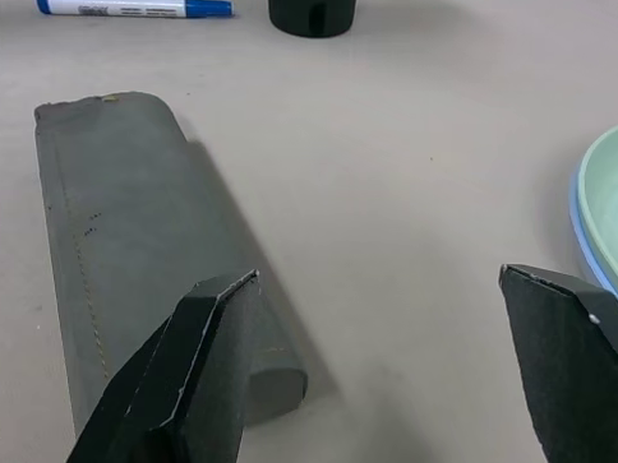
camera to the light blue plate at (580, 228) distance pls
Answer in m.
=> 0.153
Which lies at a shorter distance from the camera: point (471, 376) or point (194, 329)?
=> point (194, 329)
Say which is nearer to the lens: point (218, 347) or point (192, 246).
=> point (218, 347)
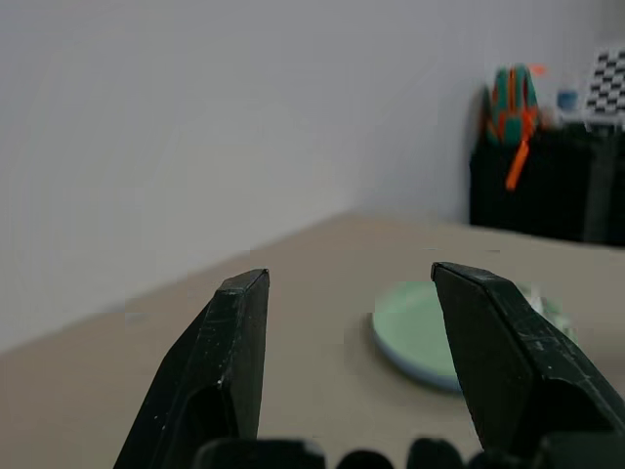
camera to point (420, 370) distance pls
Answer in m.
=> 0.363
Which lies at a shorter distance from the camera: point (507, 356) or point (40, 331)?
=> point (507, 356)
Say which is nearer to the lens: point (419, 389) or point (234, 369).
=> point (234, 369)
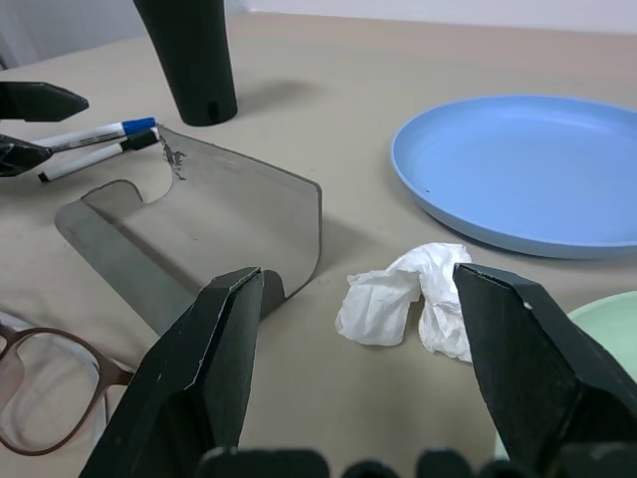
camera to the blue cap at (139, 125) distance pls
Answer in m.
=> 0.336
Which lies at a shorter distance from the camera: point (491, 112) or point (464, 221)?
=> point (464, 221)
Say which is nearer to the lens: point (196, 44) or point (368, 328).
=> point (368, 328)
